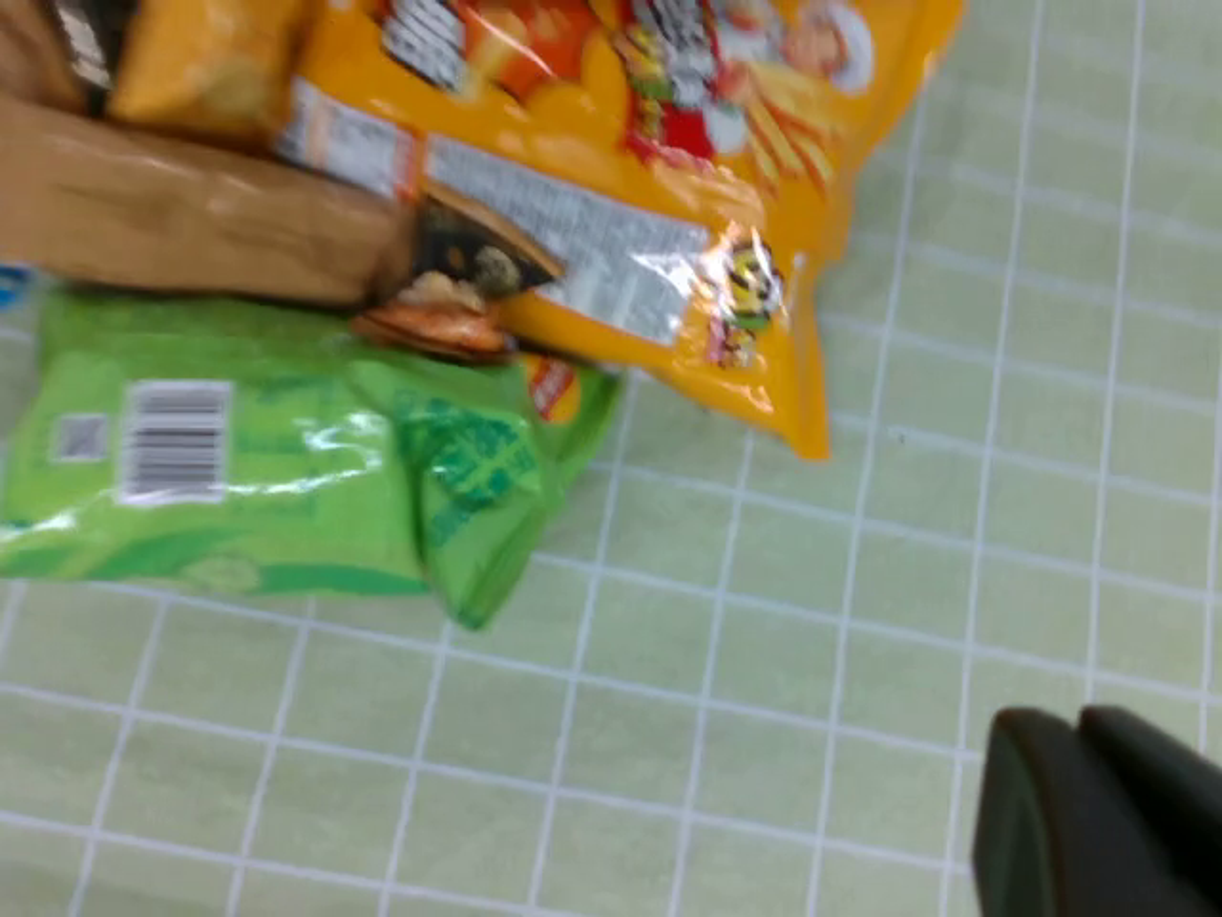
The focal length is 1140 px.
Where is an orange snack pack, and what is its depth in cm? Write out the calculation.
Position in the image: (676, 144)
Edges: (305, 54), (848, 218)
Size in the image = √((848 − 305)² + (218 − 54)²) = 567 px
Real size ≈ 20.2 cm
Depth = focal length × real size / size in the image = 1140 × 20.2 / 567 = 40.6 cm
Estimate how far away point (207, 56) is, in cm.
37.2
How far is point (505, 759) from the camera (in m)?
0.413
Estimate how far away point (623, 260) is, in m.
0.407
